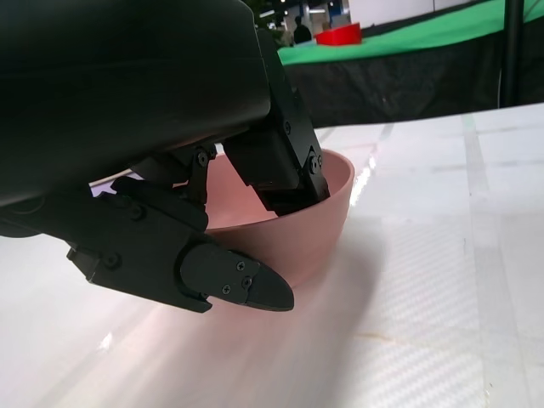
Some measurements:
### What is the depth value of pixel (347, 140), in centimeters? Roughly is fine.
Approx. 41 cm.

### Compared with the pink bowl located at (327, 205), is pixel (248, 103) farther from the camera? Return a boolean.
False

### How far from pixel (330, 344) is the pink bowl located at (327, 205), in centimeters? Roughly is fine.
Approx. 6 cm.

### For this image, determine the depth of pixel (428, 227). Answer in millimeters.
Approx. 200 mm.

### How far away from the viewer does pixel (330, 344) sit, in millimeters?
Approx. 138 mm.

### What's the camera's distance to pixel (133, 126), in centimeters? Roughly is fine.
Approx. 6 cm.

